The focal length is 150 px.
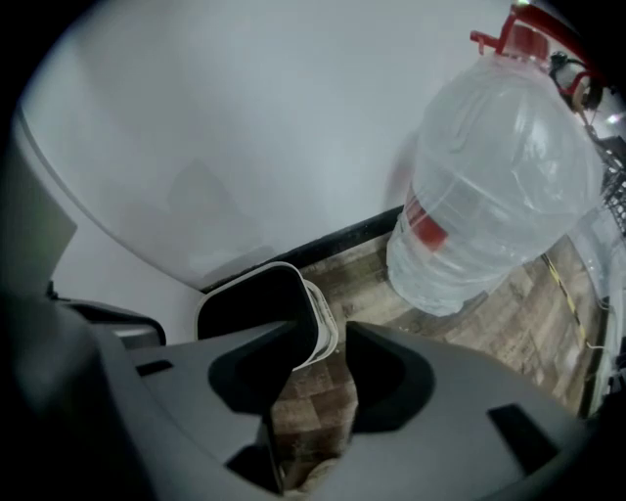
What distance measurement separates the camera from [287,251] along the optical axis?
40.2 cm

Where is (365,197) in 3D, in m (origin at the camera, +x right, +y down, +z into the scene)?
(0.118, -0.122, 0.334)

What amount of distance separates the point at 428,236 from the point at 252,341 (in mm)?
260

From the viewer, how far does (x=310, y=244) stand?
40.1 cm

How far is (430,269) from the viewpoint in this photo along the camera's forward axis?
8.89 inches

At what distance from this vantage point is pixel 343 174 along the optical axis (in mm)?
272

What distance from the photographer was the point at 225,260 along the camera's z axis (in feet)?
1.143

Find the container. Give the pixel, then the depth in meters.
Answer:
[250,304], 0.264 meters

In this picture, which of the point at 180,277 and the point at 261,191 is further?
the point at 180,277

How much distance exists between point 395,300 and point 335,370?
0.784 ft

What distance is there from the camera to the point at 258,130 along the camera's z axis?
171mm

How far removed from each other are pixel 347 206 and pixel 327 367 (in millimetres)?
403

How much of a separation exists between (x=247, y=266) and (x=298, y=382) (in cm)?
34.2

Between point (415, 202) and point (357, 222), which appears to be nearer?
point (415, 202)

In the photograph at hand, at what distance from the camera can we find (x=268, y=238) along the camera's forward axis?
34.1cm

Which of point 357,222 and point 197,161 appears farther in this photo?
point 357,222

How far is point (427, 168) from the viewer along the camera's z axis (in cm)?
16.3

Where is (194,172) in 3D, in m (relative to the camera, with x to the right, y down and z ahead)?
(-0.191, -0.118, 0.178)
